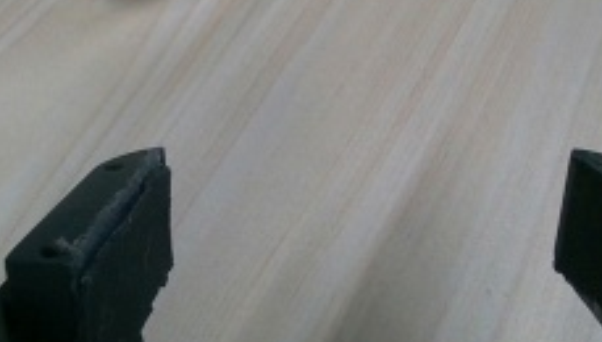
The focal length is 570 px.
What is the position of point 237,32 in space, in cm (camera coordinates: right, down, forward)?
(-1.9, -4.2, 17.4)

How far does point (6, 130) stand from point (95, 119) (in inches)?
0.95

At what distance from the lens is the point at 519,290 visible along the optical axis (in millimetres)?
144

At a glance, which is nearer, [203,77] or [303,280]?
[303,280]

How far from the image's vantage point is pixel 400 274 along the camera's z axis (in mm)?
145

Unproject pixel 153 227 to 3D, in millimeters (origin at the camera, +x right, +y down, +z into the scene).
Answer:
(-23, 9, 89)

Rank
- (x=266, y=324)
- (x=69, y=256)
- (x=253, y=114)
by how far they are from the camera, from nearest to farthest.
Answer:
(x=69, y=256) → (x=266, y=324) → (x=253, y=114)

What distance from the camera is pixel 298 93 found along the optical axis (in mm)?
165

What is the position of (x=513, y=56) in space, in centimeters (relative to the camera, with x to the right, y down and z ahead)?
(6.6, -3.5, 17.3)

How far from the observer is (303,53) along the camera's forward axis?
0.562 feet

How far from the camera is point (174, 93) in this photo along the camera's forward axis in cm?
16.4

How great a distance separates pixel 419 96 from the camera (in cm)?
16.6

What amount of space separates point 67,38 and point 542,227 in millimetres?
147

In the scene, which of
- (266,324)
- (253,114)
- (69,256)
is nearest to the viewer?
(69,256)

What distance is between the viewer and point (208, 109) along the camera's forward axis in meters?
0.162

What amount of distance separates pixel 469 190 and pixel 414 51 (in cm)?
4.7

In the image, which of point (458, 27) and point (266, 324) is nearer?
point (266, 324)

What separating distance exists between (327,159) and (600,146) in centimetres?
7.9

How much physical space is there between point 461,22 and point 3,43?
140 millimetres

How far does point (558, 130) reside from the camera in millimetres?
163

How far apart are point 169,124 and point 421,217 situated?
2.91 inches

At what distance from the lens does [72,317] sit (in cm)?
6.6

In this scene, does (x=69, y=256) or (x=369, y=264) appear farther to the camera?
(x=369, y=264)
